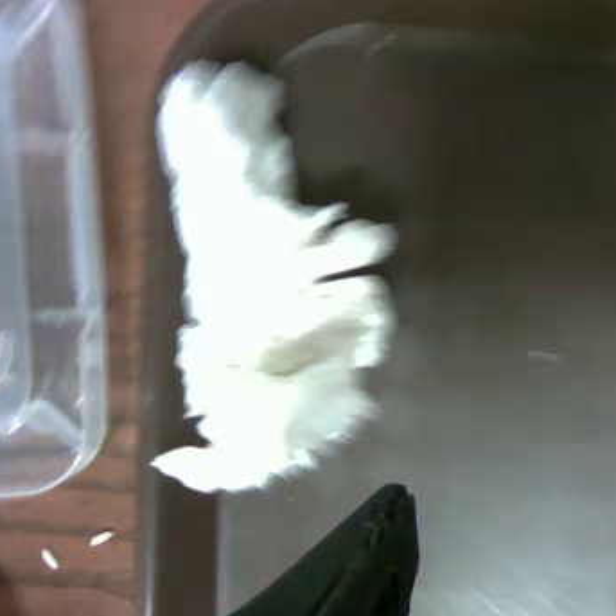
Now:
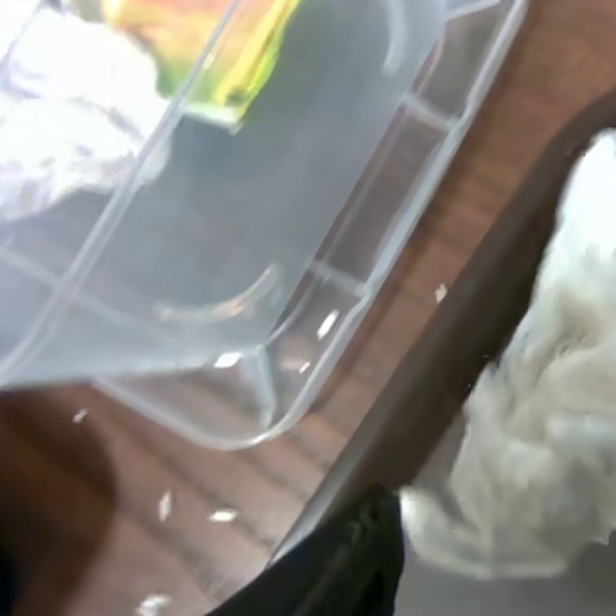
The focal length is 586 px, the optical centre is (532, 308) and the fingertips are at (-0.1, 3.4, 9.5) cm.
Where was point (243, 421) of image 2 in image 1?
[64, 462]
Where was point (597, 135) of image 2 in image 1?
[166, 87]
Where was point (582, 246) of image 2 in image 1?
[205, 190]
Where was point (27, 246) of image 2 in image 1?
out of view
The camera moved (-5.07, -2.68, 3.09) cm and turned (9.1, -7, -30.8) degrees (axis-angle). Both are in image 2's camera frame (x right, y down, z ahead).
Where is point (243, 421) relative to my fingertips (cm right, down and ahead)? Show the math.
Same point in image 1: (64, 462)
Lens distortion: small
Corrected for the turn = (64, 462) rotated by (-9.1, 7, 30.8) degrees = (127, 311)
Parallax in x = 127 − 243 = -116 px
Pixels from centre = 127 − 532 = -405 px
Depth = (focal length × move right − pixels from centre × move ahead) ÷ parallax = (586 × (-5.07) − (-405) × 3.09) ÷ (-116) = (-2971.02 − (-1251.45)) ÷ (-116) = -1719.57 ÷ (-116) = 14.8 cm
Right of the camera = (x − centre x) × depth ÷ focal length = (243 − 532) × 14.8 ÷ 586 = -7.3 cm
Down from the camera = (y − centre y) × depth ÷ focal length = (421 − 308) × 14.8 ÷ 586 = 2.9 cm
From the fingertips = (right, down, depth) − fingertips = (-7.3, 2.9, 14.8) − (-0.1, 3.4, 9.5) = (-7.2, -0.5, 5.3) cm
Between the fingers? no
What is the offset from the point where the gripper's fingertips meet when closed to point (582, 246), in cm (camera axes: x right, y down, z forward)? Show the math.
Same point in image 1: (205, 190)
Lens distortion: small
Corrected for the turn = (205, 190) rotated by (-9.1, 7, 30.8) degrees = (373, 165)
Parallax in x = 373 − 582 = -209 px
Pixels from centre = 373 − 532 = -159 px
Depth = (focal length × move right − pixels from centre × move ahead) ÷ parallax = (586 × (-5.07) − (-159) × 3.09) ÷ (-209) = (-2971.02 − (-491.31)) ÷ (-209) = -2479.71 ÷ (-209) = 11.9 cm
Right of the camera = (x − centre x) × depth ÷ focal length = (582 − 532) × 11.9 ÷ 586 = 1.0 cm
Down from the camera = (y − centre y) × depth ÷ focal length = (246 − 308) × 11.9 ÷ 586 = -1.3 cm
From the fingertips = (right, down, depth) − fingertips = (1.0, -1.3, 11.9) − (-0.1, 3.4, 9.5) = (1.1, -4.7, 2.4) cm
Between the fingers? no
